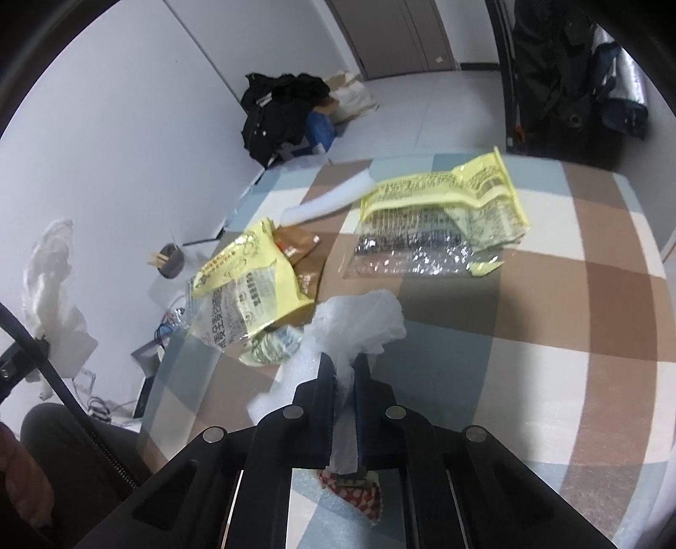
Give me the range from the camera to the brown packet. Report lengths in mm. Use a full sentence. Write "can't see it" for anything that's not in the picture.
Looking through the camera, the brown packet is about 214 mm away.

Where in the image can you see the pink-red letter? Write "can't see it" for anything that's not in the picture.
can't see it

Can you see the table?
yes

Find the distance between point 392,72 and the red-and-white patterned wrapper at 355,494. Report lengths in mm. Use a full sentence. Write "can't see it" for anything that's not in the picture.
The estimated distance from the red-and-white patterned wrapper at 355,494 to point 392,72 is 2625 mm.

